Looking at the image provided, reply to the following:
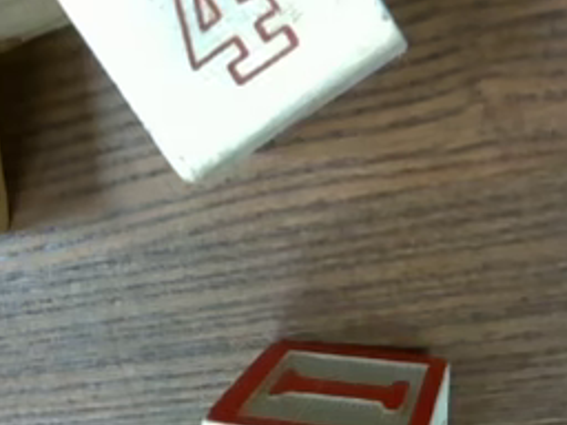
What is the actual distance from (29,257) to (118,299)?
1.7 centimetres

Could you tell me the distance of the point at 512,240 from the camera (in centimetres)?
10.9

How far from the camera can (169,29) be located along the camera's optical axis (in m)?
0.082

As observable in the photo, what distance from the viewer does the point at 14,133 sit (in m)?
0.122

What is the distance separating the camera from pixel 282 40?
0.263 feet

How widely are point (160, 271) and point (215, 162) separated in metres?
0.042

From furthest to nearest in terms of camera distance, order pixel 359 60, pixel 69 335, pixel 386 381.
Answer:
pixel 69 335 → pixel 386 381 → pixel 359 60

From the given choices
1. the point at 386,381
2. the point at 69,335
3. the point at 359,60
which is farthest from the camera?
the point at 69,335

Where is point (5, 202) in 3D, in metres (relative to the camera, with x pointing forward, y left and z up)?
(0.124, 0.046, 0.001)

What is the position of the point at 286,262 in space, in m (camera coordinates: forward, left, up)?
(0.117, -0.001, -0.008)

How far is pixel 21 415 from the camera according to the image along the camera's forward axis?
0.134 m

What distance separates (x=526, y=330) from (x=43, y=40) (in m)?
0.089

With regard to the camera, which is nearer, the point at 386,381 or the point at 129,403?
the point at 386,381

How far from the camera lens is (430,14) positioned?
0.105 meters

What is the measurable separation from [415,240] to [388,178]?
11mm

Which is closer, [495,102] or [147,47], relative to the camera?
[147,47]

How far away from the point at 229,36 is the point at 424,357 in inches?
2.36

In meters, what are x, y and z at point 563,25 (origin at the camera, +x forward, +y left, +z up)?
(0.101, -0.040, 0.027)

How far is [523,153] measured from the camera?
10.6 centimetres

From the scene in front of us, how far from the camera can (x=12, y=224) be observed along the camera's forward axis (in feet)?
0.413

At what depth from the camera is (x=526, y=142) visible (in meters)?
0.106

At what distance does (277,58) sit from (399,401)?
0.050 metres

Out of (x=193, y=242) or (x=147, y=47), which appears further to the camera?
(x=193, y=242)
